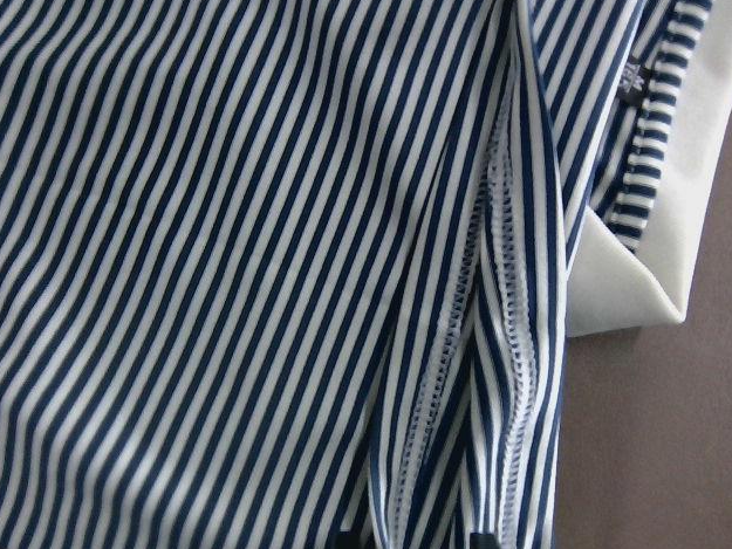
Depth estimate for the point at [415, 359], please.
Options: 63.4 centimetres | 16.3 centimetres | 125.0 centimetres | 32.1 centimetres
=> 16.3 centimetres
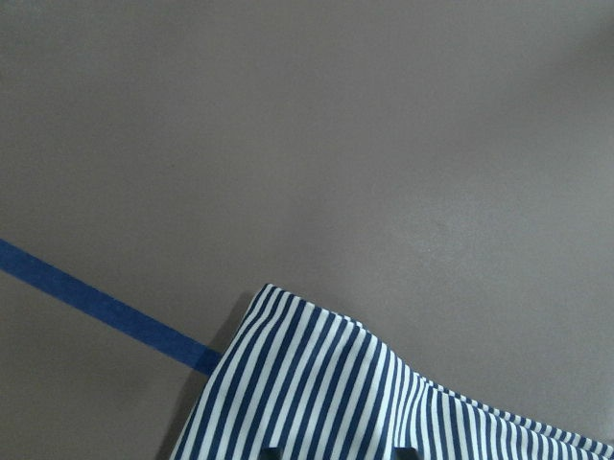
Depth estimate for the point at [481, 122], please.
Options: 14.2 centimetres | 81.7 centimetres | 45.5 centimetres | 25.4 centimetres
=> 25.4 centimetres
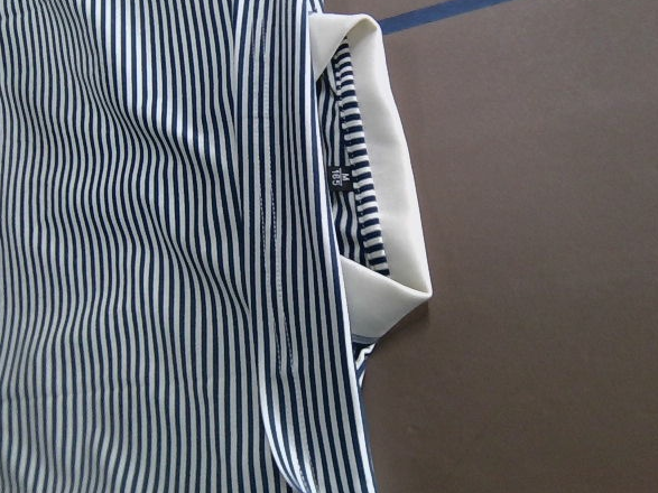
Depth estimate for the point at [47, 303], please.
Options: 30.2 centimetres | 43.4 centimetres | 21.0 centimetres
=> 30.2 centimetres
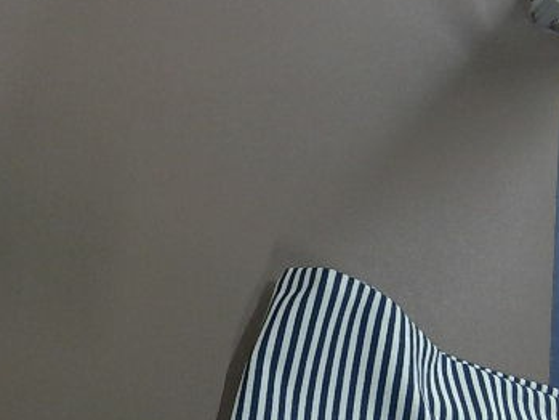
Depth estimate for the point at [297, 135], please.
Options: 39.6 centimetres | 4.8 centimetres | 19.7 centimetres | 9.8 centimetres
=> 39.6 centimetres
